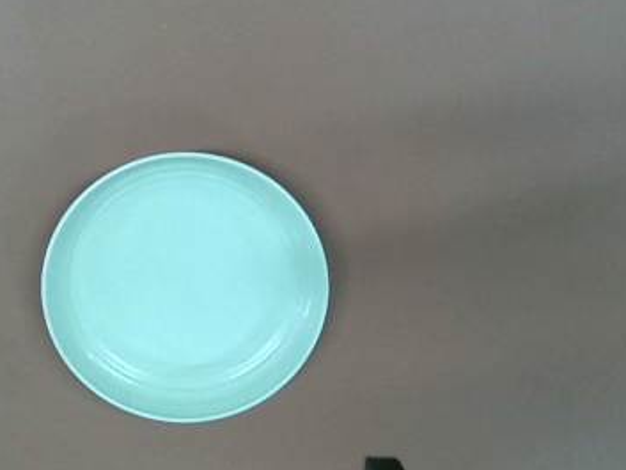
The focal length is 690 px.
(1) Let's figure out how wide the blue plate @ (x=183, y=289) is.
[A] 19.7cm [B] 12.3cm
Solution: A
